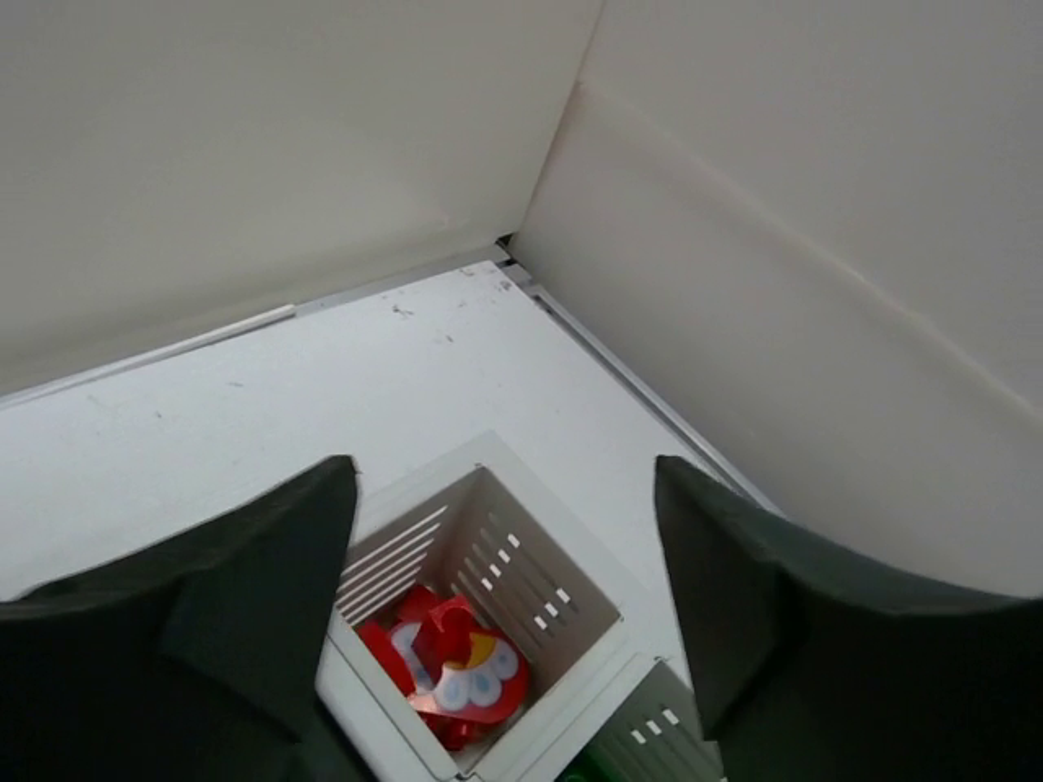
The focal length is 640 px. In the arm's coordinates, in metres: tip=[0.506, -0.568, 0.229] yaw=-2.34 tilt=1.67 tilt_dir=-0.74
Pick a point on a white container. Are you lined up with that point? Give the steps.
White container: pixel (473, 528)
Spot straight below the gripper: (395, 689)
Error right in the picture ~ 0.019 m
Error up in the picture ~ 0.053 m
Picture right, in the arm's axes = (cos(yaw), sin(yaw)) = (cos(-2.34), sin(-2.34)) = (-0.696, -0.718)
Picture up, in the arm's axes = (-sin(yaw), cos(yaw)) = (0.718, -0.696)
Move = error right * picture right + error up * picture up = 0.019 * (-0.696, -0.718) + 0.053 * (0.718, -0.696) = (0.025, -0.051) m
New position = tip + move = (0.506, -0.568) + (0.025, -0.051) = (0.531, -0.619) m
Distance to move = sqrt(0.025**2 + (-0.051)**2) = 0.057 m
Lined up (within 0.02 m)? 0.057 >= 0.02, so no
